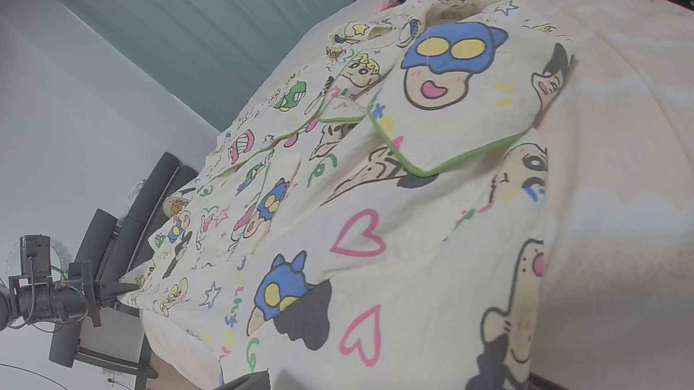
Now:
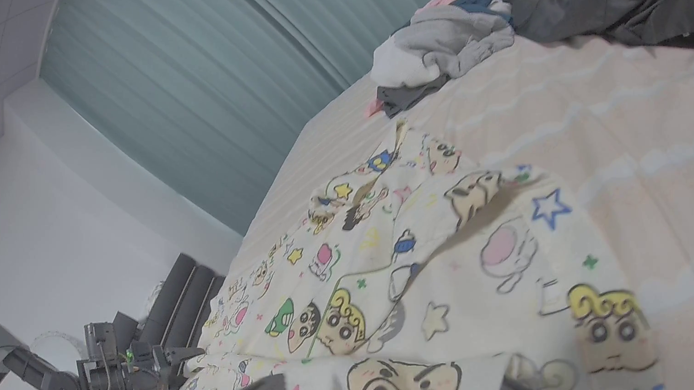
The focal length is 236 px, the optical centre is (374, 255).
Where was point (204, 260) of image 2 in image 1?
[188, 160]
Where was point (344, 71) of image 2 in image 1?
out of view
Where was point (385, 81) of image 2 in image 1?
out of view
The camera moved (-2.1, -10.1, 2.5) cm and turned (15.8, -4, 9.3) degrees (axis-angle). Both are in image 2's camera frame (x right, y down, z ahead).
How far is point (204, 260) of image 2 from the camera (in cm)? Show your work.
Match in image 1: (188, 160)
Lens distortion: too large to triangulate
Depth by eye ≈ 177.6 cm
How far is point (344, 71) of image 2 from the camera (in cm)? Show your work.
Match in image 1: out of view, so can't triangulate
Depth by eye ≈ 115.4 cm
